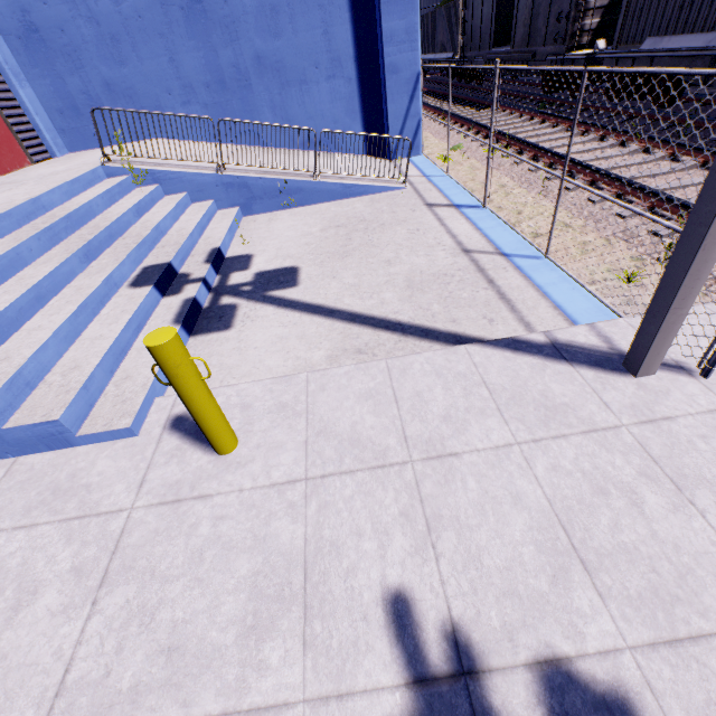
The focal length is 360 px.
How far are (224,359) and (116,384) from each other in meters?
1.09

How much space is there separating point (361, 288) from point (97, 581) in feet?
13.4

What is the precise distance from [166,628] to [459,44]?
29.4 metres

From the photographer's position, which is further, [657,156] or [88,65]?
[88,65]

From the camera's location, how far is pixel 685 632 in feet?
5.89

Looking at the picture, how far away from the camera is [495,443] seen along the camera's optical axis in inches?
109

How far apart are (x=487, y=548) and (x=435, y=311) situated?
2.81 m

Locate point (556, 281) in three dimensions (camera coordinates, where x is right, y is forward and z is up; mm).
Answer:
(2522, 4547, 973)

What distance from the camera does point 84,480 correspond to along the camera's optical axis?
3033mm

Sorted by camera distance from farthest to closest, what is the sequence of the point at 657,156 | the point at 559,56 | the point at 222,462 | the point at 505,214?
the point at 559,56 → the point at 657,156 → the point at 505,214 → the point at 222,462

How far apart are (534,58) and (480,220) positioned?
12988mm

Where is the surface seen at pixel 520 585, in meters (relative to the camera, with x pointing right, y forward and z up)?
(0.93, 2.04, -1.30)

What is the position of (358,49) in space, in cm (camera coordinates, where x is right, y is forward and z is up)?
(1, 939, 808)

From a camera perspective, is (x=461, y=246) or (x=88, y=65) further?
(x=88, y=65)

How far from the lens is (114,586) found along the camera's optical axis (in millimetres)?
2340

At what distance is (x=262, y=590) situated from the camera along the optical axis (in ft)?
7.23

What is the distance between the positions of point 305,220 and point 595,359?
616 centimetres

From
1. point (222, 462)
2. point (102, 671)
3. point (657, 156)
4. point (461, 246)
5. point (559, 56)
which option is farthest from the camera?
point (559, 56)

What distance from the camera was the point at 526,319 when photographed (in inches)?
159

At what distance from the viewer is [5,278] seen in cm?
443

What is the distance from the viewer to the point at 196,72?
9.34 meters

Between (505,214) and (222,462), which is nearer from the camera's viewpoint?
(222,462)

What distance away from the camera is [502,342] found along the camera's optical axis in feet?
12.0
